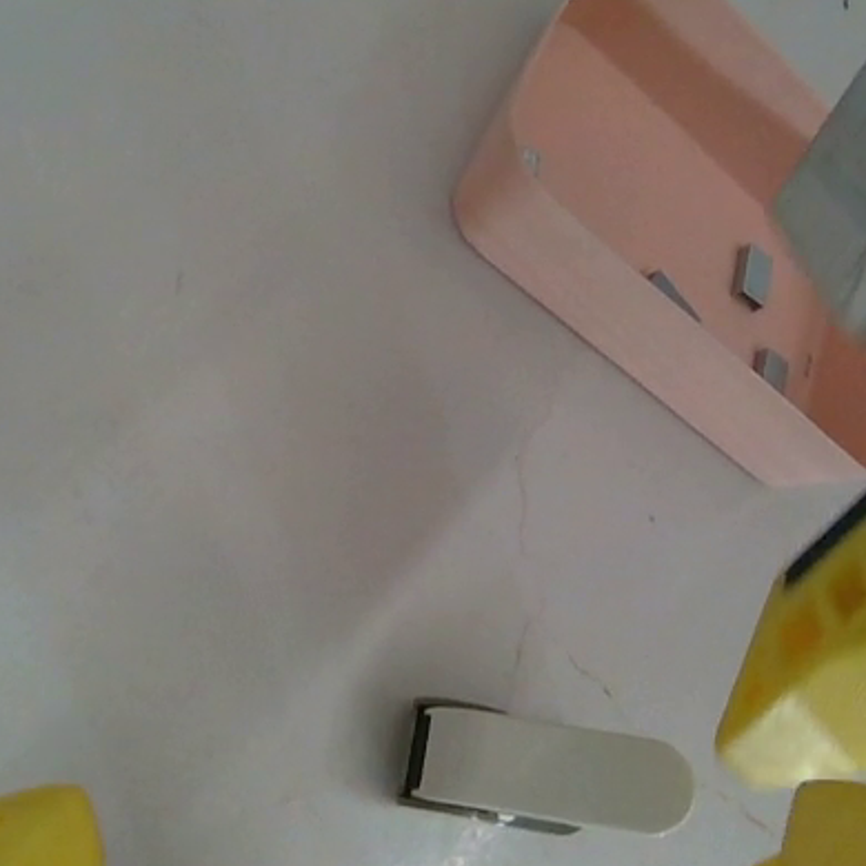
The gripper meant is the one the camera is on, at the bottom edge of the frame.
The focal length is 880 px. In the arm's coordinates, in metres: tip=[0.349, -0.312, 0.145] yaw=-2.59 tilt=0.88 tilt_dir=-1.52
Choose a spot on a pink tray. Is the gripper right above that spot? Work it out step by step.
Pink tray: at (645, 138)
Spot straight below the gripper: (165, 796)
Error right in the picture ≈ 0.160 m
Error up in the picture ≈ 0.235 m
Picture right, in the arm's axes = (cos(yaw), sin(yaw)) = (cos(-2.59), sin(-2.59)) = (-0.852, -0.524)
Picture up, in the arm's axes = (-sin(yaw), cos(yaw)) = (0.524, -0.852)
Move = error right · picture right + error up · picture up = 0.160 · (-0.852, -0.524) + 0.235 · (0.524, -0.852) = (-0.013, -0.284) m
Target = tip + move = (0.349, -0.312) + (-0.013, -0.284) = (0.336, -0.596) m
Length of the move = √((-0.013)² + (-0.284)²) = 0.284 m
Lined up (within 0.02 m)? 0.284 ≥ 0.02, so no
